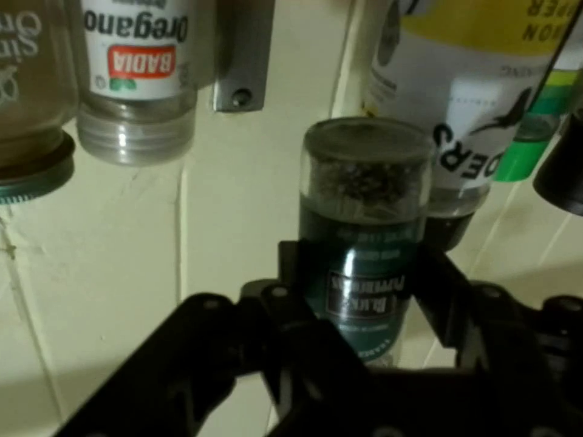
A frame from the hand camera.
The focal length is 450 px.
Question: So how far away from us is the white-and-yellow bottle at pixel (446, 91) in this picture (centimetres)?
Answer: 16

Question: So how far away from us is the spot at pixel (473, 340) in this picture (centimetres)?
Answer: 11

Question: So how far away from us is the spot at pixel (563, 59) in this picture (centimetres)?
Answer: 20

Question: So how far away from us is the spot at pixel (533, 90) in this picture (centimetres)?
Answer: 17

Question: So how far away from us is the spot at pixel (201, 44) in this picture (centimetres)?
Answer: 18

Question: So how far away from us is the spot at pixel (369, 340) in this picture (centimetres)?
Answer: 16

